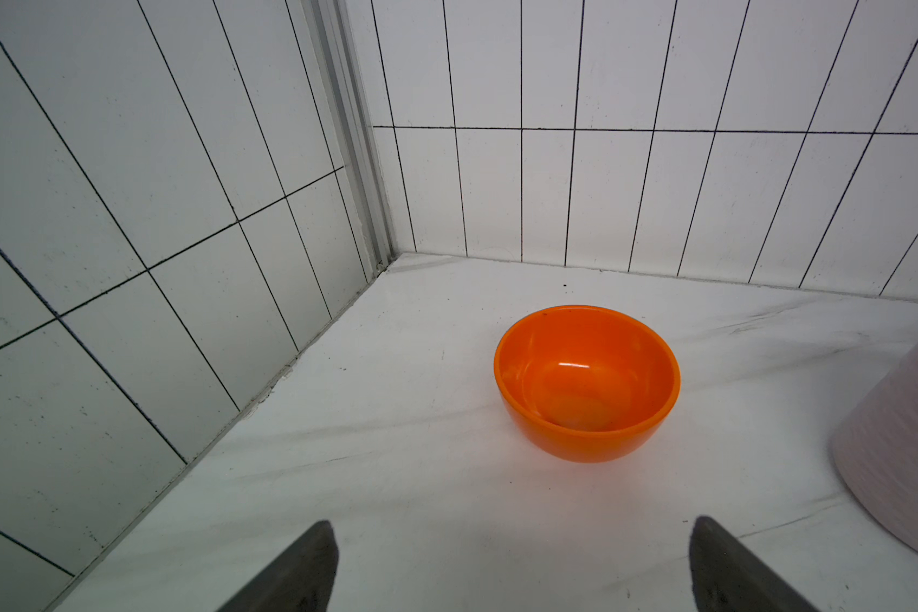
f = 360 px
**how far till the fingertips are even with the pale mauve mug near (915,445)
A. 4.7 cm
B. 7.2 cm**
B.

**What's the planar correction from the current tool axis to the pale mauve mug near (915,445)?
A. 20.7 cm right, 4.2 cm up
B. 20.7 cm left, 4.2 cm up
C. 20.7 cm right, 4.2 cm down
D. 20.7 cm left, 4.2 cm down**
C.

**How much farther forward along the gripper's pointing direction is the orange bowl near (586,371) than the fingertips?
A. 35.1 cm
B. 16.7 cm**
B.

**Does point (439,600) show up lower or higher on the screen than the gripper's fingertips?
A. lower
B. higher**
A.

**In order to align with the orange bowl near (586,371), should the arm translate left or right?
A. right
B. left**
A.

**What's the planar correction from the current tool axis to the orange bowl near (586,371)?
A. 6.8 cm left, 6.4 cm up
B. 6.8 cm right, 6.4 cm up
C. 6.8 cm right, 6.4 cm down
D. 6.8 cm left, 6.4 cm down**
C.

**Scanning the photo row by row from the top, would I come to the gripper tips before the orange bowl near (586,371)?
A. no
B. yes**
A.

